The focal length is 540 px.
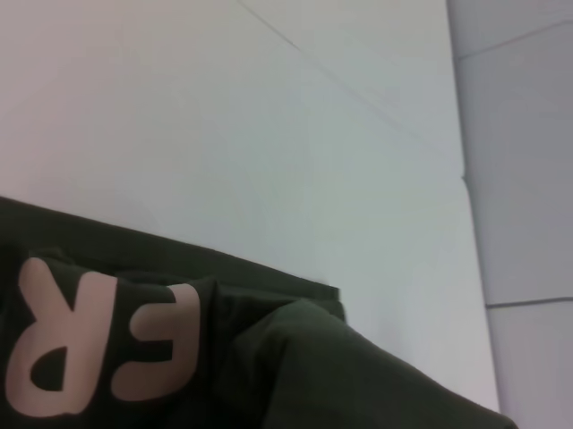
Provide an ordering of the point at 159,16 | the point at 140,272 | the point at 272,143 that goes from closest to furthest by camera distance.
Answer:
the point at 140,272 < the point at 159,16 < the point at 272,143

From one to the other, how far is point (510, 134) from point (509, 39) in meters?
0.14

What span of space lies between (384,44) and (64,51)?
16.69 inches

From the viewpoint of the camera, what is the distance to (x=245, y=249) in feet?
1.09

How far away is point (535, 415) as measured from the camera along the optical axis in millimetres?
694

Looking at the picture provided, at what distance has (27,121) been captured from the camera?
231mm

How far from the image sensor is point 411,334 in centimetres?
51.0

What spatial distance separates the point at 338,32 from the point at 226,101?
209 mm

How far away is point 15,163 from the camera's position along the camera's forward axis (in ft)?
0.73

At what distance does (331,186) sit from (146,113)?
0.19 m

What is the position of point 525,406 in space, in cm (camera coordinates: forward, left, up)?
(70.2, -31.3, -24.1)

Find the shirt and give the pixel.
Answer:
(358, 376)

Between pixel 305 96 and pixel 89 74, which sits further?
pixel 305 96

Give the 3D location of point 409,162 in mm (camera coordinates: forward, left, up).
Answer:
(598, -141, 61)

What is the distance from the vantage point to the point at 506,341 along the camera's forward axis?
2.382 ft

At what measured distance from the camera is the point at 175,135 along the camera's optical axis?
0.30 m

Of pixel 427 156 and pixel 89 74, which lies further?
pixel 427 156

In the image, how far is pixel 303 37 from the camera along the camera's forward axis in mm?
447
